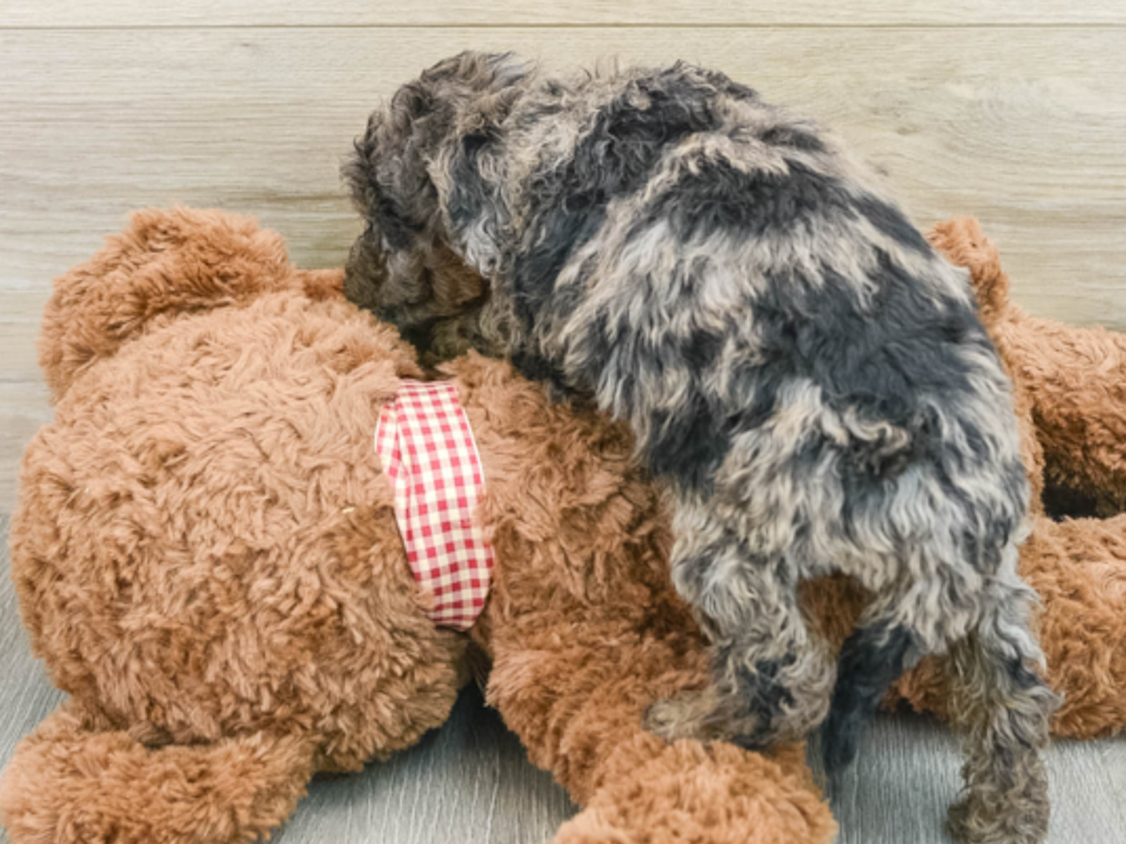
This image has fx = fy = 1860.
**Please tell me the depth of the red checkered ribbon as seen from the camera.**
76.9 cm.

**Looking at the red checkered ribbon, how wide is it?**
3.8 cm.

